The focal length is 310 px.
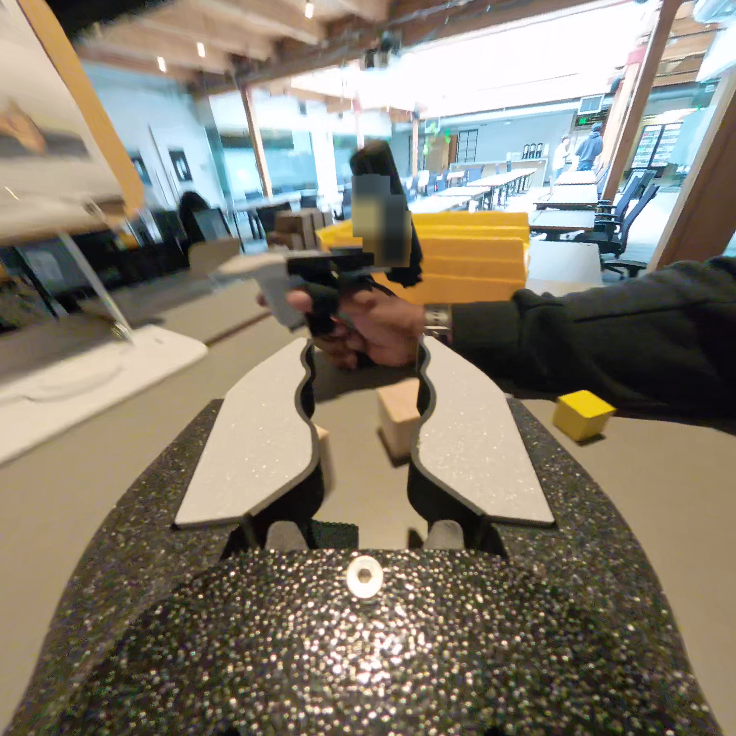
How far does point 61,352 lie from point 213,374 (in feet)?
0.750

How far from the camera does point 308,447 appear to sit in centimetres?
7.7

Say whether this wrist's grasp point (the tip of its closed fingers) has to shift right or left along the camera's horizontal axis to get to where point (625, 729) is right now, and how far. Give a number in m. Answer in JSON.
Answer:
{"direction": "right", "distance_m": 0.031}

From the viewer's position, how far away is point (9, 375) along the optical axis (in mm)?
352

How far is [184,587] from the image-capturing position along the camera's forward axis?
49 millimetres

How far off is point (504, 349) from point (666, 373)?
115 mm

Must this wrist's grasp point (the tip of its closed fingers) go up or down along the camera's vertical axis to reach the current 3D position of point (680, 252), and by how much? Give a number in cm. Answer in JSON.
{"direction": "up", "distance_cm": 44.9}

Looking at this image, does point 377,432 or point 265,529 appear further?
point 377,432

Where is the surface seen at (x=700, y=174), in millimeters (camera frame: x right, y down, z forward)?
(1223, -710, 1136)

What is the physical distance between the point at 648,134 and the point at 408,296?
685.6 cm

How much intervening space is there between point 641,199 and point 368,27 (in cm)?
485.7

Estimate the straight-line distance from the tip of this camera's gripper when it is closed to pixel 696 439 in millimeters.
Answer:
264

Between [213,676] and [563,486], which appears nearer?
[213,676]

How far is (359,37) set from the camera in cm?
499.7

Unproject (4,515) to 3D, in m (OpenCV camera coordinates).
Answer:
(-0.242, 0.098, 0.205)

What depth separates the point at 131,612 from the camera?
4.9 cm

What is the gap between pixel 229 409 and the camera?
88 mm

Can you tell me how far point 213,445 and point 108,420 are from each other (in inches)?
11.25

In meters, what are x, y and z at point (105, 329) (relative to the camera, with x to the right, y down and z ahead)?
(-1.338, -0.199, 1.577)

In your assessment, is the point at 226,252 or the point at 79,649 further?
the point at 226,252

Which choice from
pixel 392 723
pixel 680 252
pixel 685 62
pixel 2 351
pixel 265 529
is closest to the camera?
pixel 392 723

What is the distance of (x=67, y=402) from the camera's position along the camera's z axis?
303 mm

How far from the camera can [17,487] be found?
0.738 feet

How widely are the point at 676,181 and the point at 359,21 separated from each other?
539.5cm

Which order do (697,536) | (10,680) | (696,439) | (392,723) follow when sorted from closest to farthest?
(392,723), (10,680), (697,536), (696,439)

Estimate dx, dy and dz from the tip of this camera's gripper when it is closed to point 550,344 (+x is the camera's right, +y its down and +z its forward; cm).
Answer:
(15.5, -1.0, 11.7)

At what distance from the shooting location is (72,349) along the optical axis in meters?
0.399
